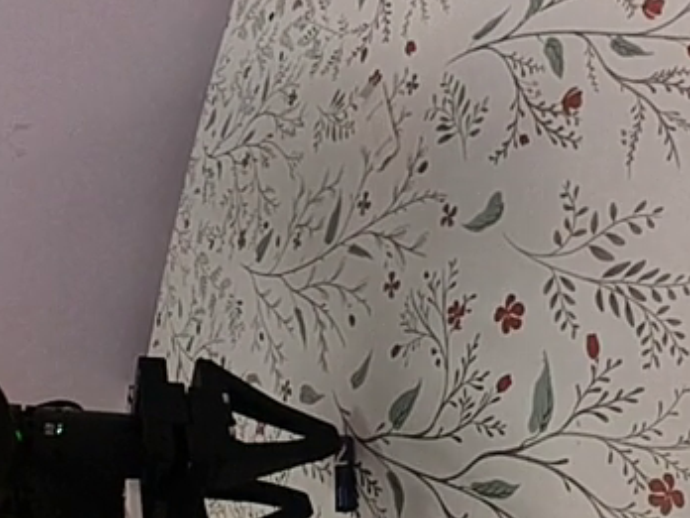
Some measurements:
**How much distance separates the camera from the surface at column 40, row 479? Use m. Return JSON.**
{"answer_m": 0.270}

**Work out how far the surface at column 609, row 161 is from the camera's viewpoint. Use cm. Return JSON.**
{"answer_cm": 24.4}

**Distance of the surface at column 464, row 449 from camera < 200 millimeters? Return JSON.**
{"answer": false}

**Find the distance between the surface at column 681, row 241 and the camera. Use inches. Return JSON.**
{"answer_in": 8.3}

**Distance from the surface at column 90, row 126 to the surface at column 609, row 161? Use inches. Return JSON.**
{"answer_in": 26.0}

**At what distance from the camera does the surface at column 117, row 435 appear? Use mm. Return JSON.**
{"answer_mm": 293}

